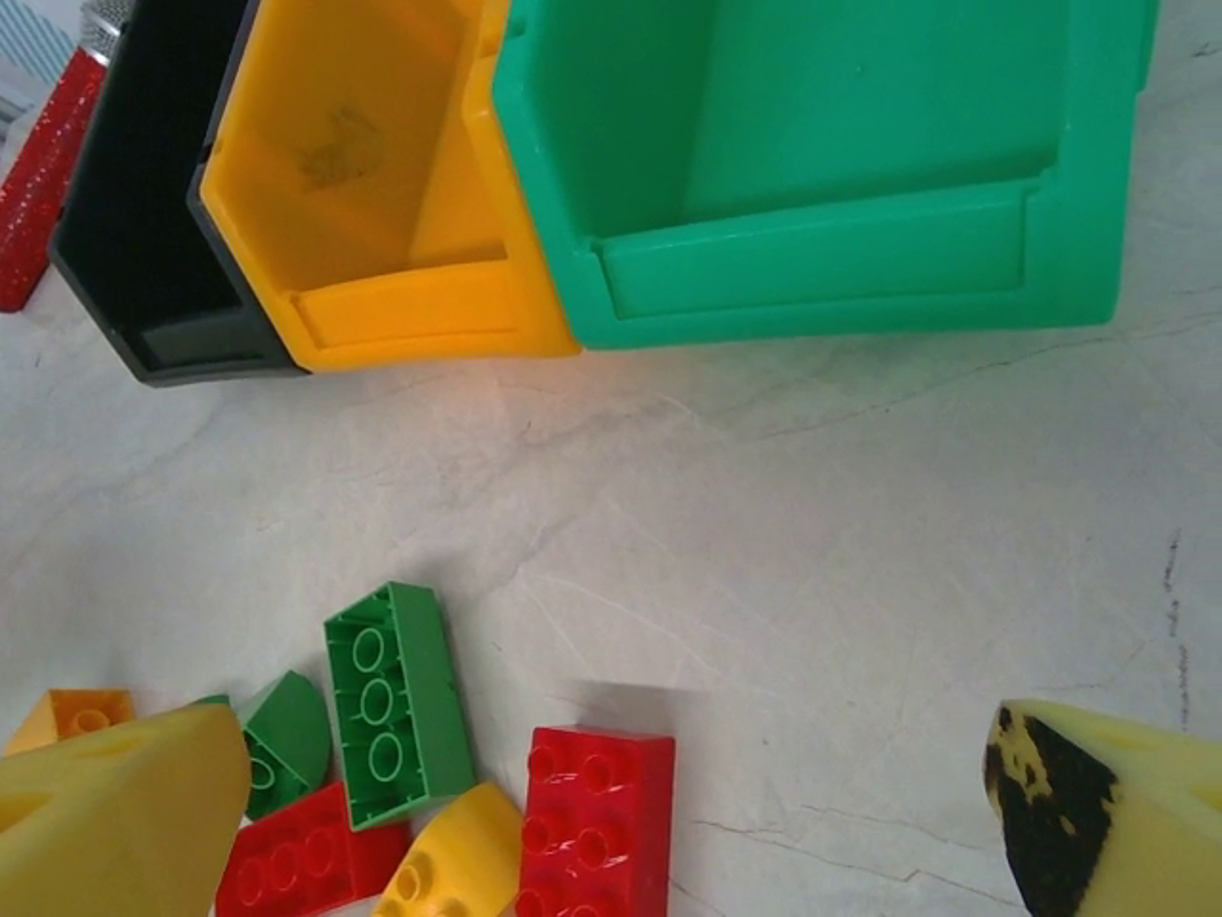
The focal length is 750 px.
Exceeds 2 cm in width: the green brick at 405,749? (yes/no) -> yes
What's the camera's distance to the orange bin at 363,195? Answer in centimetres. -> 27.6
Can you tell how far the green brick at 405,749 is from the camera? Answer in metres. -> 0.210
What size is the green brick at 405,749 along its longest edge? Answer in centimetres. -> 6.4
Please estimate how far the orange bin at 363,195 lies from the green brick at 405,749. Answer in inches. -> 7.6
